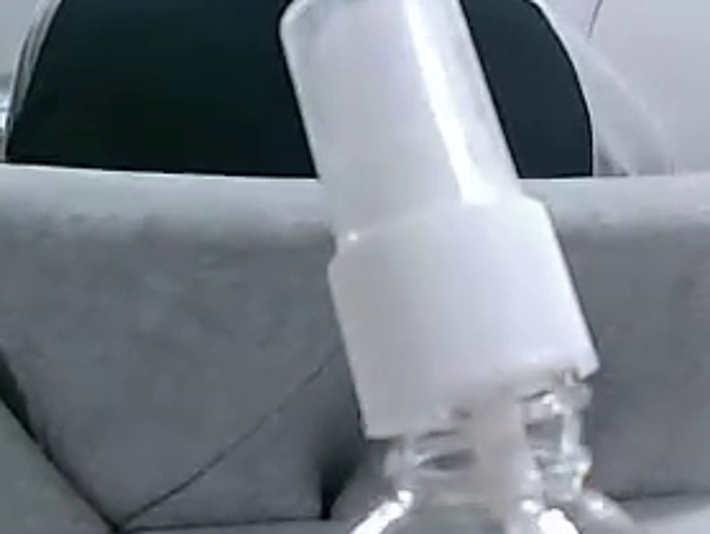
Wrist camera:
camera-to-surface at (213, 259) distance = 41.1 cm
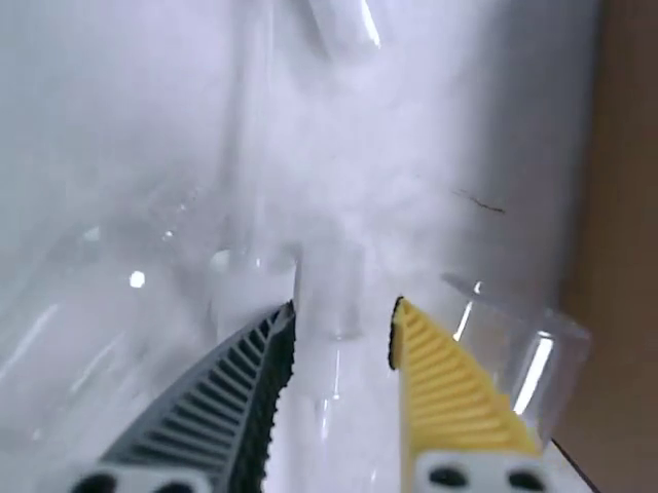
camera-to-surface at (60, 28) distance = 14.1 cm
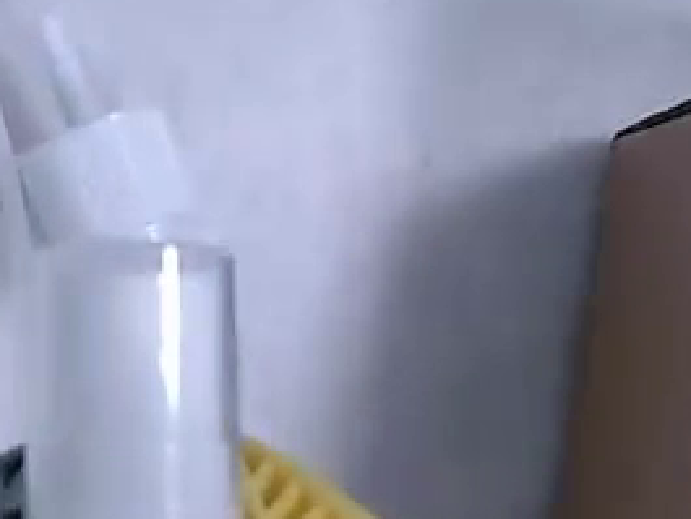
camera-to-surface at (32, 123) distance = 19.2 cm
